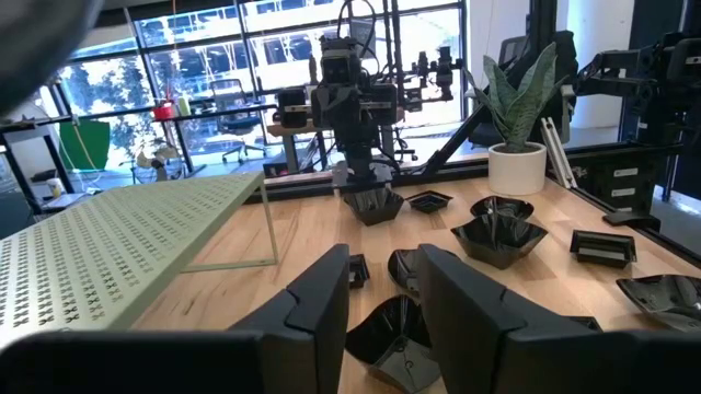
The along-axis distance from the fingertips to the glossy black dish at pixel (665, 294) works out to 18.1 cm.
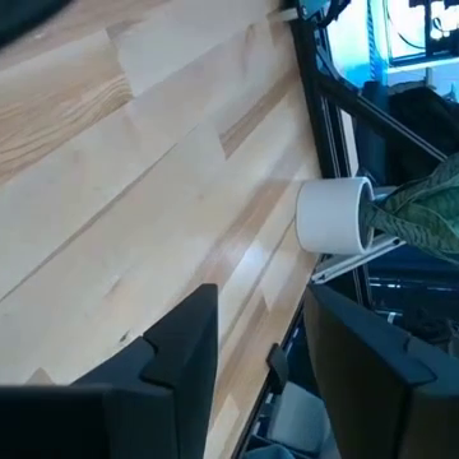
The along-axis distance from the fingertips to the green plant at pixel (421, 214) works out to 33.2 cm.
